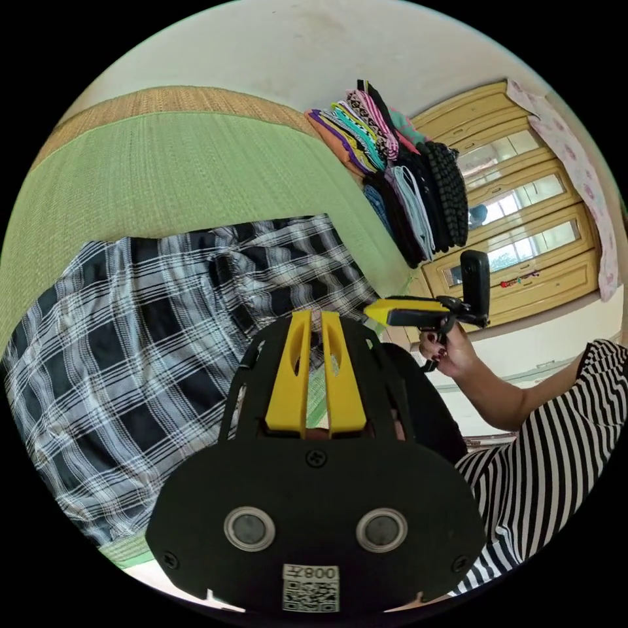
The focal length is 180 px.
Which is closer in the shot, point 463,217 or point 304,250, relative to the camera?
point 304,250

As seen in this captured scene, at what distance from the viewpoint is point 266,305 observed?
0.770 feet

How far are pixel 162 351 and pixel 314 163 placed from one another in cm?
62.0

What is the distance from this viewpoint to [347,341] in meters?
0.097

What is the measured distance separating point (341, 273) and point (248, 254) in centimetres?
18.3

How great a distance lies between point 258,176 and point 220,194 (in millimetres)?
115

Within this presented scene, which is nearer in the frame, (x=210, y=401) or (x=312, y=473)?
(x=312, y=473)

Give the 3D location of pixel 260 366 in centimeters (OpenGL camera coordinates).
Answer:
(-2.7, -2.2, -8.3)

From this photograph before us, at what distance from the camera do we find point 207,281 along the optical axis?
0.661ft

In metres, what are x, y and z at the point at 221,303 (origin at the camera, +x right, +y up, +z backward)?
(-0.116, 0.021, -0.207)

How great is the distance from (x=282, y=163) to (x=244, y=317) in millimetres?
429

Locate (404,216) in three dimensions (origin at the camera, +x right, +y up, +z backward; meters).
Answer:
(0.329, 0.385, -0.572)

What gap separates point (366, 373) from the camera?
0.080 meters

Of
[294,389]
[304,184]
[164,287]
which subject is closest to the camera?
[294,389]

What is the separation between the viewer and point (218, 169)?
0.847ft

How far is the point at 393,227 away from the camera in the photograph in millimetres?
604

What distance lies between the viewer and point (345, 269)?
1.190 ft

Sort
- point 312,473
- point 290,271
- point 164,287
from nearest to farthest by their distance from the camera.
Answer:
point 312,473 < point 164,287 < point 290,271

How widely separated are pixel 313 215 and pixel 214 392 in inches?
15.35

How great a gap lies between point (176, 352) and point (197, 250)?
12.8 cm

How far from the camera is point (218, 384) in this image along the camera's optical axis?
0.187m

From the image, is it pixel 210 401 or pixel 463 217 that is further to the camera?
pixel 463 217

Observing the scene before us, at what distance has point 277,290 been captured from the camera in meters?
0.251
